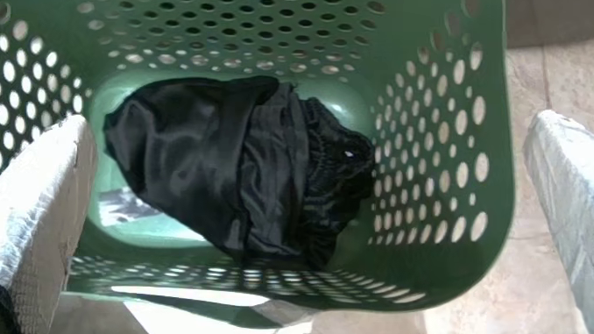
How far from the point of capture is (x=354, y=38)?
54.1 cm

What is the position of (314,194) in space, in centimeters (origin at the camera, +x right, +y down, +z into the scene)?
(1.5, 2.5, 56.2)

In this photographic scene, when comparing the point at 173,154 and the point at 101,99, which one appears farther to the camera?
the point at 101,99

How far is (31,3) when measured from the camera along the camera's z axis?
0.458 metres

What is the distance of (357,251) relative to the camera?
0.589 metres

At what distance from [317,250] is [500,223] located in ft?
0.860

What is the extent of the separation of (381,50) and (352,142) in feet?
0.329

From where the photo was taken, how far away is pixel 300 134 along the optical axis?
1.823 ft

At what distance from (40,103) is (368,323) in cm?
39.8

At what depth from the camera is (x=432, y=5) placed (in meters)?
0.442

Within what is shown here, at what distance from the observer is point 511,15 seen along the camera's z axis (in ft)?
1.930

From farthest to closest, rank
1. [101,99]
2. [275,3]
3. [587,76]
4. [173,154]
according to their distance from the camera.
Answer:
1. [587,76]
2. [101,99]
3. [173,154]
4. [275,3]

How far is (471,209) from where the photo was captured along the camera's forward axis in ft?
1.276

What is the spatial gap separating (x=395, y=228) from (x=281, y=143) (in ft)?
0.431

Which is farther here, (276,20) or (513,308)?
(513,308)

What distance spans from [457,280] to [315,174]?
227 millimetres

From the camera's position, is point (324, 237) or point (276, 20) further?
point (324, 237)

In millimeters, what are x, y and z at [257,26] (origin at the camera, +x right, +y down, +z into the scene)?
(-38, -132, 535)

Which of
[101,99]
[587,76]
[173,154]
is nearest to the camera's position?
[173,154]

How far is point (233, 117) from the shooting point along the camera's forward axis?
1.772 ft

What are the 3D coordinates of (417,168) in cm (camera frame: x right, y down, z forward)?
(9.9, 0.1, 48.7)

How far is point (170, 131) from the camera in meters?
0.552

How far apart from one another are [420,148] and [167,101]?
25.4cm
